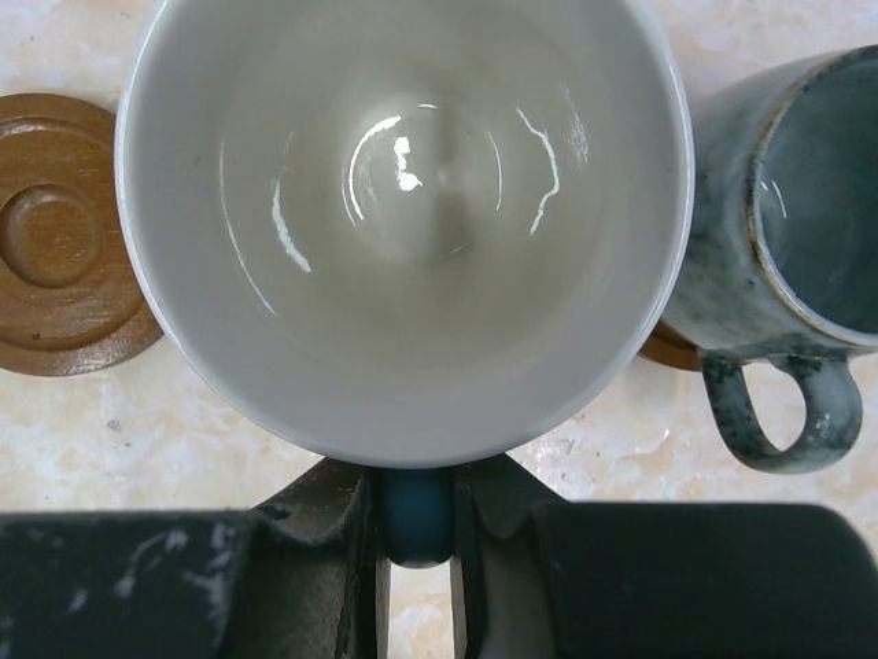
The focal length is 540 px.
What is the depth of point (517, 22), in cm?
9.5
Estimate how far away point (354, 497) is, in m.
0.08
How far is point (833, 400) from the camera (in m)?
0.15
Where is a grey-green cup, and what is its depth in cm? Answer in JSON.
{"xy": [810, 236], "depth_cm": 21.0}
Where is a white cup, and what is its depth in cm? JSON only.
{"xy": [406, 212], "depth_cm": 12.3}
